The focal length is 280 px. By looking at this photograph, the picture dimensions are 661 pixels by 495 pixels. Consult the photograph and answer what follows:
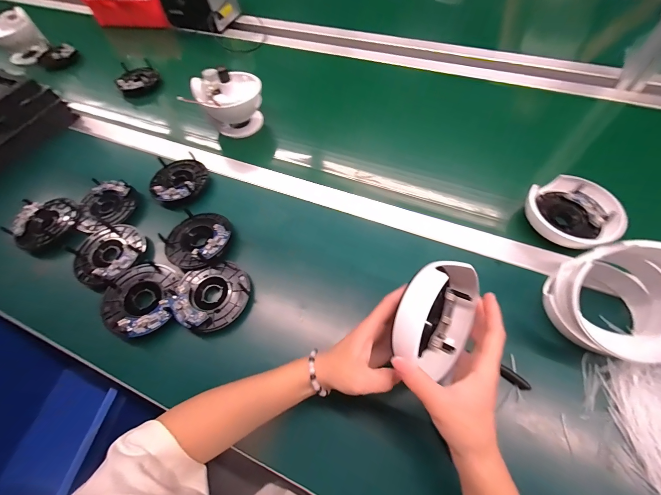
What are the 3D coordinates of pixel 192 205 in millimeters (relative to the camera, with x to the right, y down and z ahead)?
(-237, -72, 483)

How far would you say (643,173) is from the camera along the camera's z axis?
1.020 m

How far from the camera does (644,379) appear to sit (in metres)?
0.320

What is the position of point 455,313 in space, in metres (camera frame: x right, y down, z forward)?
(0.139, 0.074, 0.312)

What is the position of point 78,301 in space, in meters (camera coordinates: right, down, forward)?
(-0.485, 0.103, 0.542)

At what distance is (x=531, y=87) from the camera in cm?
75.3

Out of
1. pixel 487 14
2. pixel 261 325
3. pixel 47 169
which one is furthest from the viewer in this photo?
pixel 487 14

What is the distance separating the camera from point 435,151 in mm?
1112

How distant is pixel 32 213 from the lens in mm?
477

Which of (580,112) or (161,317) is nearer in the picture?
(161,317)

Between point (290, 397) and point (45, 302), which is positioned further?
point (45, 302)

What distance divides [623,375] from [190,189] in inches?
25.46

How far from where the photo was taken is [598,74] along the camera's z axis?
610 mm

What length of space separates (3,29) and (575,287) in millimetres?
1315

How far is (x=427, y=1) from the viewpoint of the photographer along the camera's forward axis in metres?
1.087

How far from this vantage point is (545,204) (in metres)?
0.445

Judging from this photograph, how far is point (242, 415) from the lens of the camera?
0.275 metres

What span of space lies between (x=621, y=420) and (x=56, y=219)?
0.827 meters

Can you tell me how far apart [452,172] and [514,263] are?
31.07 inches

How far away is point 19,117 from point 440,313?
0.824m

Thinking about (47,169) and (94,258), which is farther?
(47,169)

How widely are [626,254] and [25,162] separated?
107.5 cm

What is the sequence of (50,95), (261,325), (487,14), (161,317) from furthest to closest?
(487,14) → (50,95) → (261,325) → (161,317)
